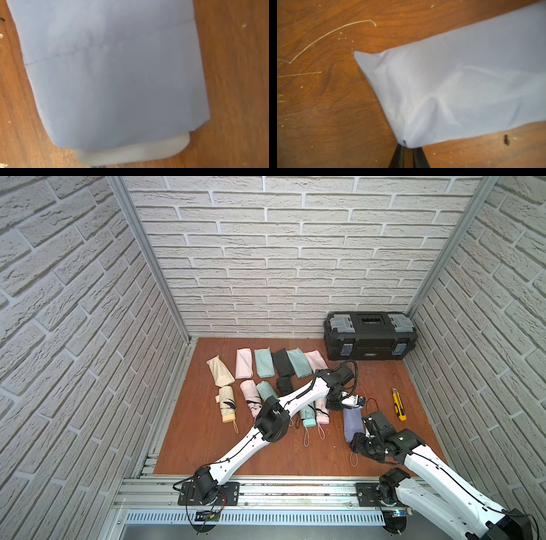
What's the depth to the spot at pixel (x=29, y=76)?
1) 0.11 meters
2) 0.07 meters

1

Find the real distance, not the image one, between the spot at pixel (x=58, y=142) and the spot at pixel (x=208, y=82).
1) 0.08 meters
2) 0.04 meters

1

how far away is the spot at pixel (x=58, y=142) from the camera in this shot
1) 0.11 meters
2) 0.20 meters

1

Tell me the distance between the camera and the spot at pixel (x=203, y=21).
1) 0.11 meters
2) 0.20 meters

1

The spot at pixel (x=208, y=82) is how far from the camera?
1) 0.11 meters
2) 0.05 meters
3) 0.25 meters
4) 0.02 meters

1

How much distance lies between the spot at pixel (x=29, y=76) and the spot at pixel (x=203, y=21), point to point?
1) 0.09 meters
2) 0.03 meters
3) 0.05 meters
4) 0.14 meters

1

